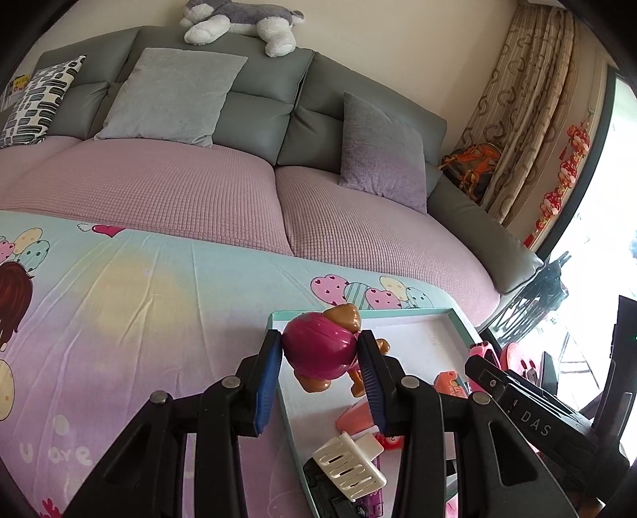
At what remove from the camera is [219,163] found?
0.53 m

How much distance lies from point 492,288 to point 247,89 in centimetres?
112.9

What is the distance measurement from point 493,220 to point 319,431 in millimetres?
1103

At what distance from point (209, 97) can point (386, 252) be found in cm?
68.2

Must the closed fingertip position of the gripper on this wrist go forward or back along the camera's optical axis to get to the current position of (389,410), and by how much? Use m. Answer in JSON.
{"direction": "back", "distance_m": 0.066}

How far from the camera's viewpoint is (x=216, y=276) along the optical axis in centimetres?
26.9

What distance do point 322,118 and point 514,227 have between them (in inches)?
42.00

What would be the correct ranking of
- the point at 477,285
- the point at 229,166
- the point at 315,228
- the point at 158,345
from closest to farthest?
the point at 158,345 < the point at 315,228 < the point at 229,166 < the point at 477,285

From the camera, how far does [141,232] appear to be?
0.878ft

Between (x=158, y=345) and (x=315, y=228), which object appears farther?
(x=315, y=228)

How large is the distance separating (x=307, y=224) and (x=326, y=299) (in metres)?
0.23

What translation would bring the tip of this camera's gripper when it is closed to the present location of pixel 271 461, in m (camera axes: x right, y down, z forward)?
(-0.036, 0.111, 0.018)

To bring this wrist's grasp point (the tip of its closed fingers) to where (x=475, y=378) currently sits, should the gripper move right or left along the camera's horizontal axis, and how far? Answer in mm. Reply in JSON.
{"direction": "right", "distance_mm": 122}

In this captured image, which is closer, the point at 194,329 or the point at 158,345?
the point at 158,345

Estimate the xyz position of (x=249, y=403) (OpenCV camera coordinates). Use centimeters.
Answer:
(-2.2, 4.1, 6.8)

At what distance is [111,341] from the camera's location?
156 mm

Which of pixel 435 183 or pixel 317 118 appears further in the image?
pixel 435 183

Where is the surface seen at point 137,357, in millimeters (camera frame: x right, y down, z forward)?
(-156, 71, 161)

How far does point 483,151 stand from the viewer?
3.536ft

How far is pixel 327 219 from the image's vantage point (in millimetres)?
511

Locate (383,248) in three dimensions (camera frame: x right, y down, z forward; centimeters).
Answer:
(14.2, -5.6, 50.7)

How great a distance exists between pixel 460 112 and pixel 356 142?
1.09m

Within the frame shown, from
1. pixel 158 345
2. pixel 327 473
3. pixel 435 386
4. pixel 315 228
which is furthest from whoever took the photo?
pixel 315 228

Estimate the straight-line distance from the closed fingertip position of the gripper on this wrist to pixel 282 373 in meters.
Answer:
0.10

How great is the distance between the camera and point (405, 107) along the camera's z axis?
878 mm

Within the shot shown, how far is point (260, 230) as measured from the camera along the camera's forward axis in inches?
16.11

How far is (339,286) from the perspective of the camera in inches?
13.38
